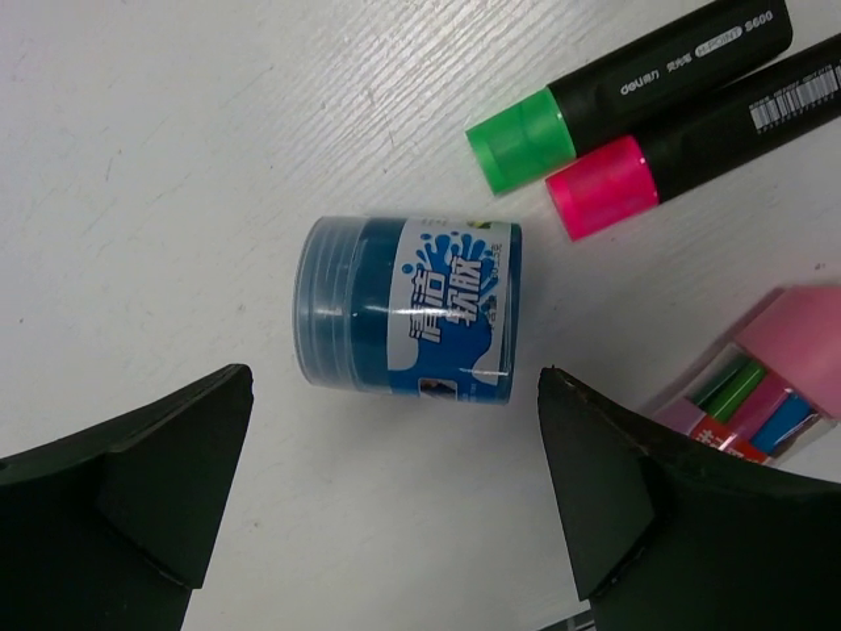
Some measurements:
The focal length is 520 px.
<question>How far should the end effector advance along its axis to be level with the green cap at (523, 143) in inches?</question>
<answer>3.2 inches along the approach axis.</answer>
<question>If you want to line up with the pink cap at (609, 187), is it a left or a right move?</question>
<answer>Pretty sure it's right.</answer>
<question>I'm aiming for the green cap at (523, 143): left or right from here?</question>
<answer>That's right.</answer>
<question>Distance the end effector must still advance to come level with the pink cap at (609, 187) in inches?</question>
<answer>Close to 2.7 inches.</answer>
